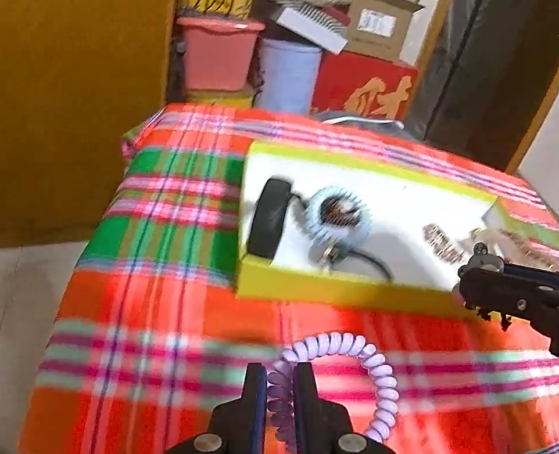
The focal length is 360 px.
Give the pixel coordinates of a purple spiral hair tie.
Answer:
(382, 385)

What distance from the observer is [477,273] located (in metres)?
0.15

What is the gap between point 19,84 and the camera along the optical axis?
52.9cm

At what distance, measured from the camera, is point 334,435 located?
77mm

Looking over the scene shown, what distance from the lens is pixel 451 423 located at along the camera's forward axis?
0.18 metres

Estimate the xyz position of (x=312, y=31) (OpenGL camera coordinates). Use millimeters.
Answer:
(91, 558, -902)

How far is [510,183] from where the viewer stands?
48.4 centimetres

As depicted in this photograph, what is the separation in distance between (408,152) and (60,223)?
2.656 ft

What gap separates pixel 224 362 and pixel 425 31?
1.47 meters

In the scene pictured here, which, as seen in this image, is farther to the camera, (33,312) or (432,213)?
(33,312)

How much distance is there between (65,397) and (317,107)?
3.771 feet

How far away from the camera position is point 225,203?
0.946ft

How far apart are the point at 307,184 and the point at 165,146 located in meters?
0.15

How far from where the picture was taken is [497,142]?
1.75 meters

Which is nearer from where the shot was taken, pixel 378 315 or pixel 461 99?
pixel 378 315

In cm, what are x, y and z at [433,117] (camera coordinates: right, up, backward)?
(85.3, 64.1, -182.3)

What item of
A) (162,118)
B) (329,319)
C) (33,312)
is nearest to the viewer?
(329,319)

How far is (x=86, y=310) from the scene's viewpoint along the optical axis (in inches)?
7.39
